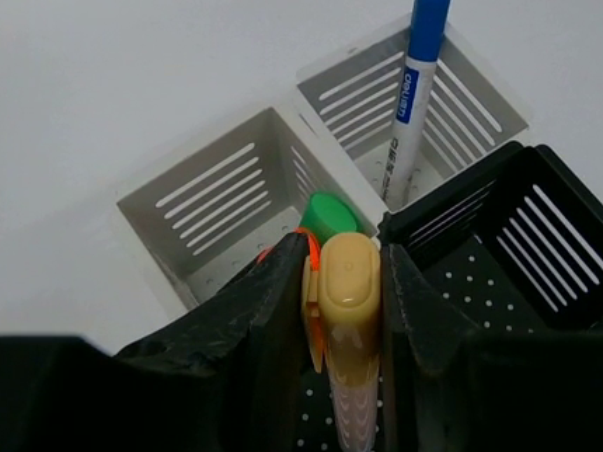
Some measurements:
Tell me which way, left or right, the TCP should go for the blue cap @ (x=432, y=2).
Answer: right
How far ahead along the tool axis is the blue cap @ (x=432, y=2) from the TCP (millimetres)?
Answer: 141 mm
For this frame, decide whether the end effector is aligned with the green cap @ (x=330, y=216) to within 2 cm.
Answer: no
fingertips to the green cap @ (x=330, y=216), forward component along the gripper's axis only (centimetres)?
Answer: 5.2 cm
